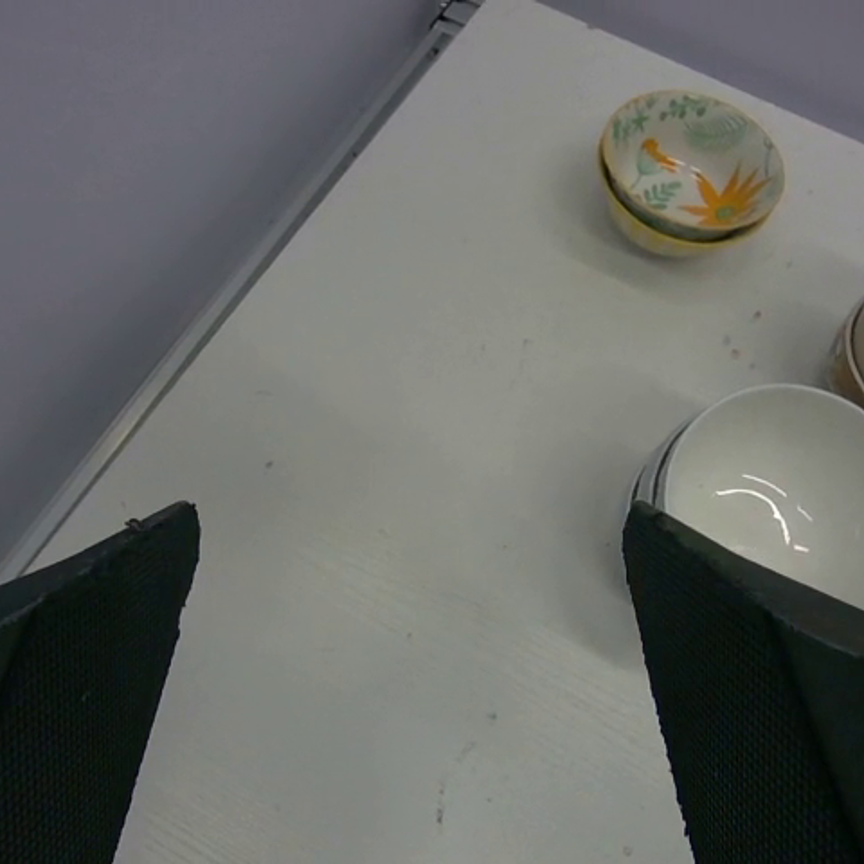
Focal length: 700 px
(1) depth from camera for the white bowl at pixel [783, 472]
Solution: 37.5 cm
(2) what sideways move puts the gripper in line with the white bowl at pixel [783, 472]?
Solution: 19.3 cm right
